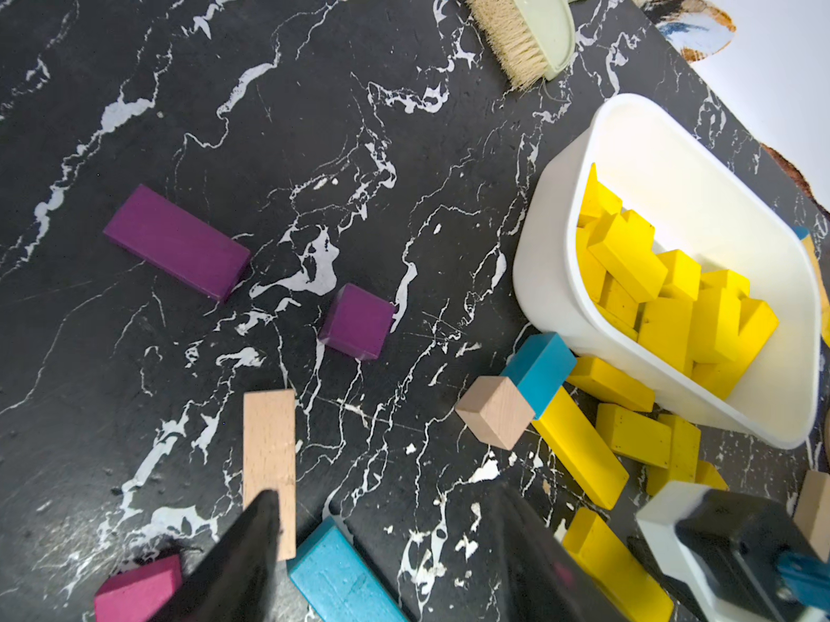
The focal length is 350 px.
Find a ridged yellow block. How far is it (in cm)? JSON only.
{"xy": [595, 375], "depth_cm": 23.3}
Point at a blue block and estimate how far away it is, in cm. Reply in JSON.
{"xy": [542, 364], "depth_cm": 22.3}
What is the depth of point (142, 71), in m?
0.193
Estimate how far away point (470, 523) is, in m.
0.218
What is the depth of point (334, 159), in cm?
22.4
